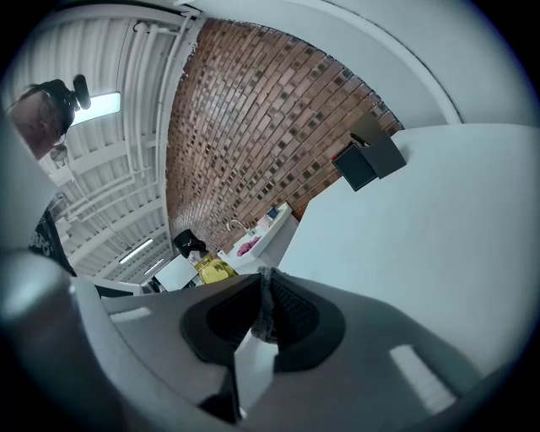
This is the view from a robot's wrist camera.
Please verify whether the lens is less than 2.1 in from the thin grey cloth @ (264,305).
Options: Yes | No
No

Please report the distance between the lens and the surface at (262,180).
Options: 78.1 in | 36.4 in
36.4 in

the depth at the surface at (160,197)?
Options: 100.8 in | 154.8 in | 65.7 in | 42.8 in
100.8 in

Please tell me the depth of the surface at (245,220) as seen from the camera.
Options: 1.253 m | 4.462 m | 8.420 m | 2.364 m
1.253 m

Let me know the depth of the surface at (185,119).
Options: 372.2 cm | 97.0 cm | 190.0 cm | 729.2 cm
97.0 cm

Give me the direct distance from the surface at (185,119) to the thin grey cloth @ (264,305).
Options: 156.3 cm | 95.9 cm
156.3 cm

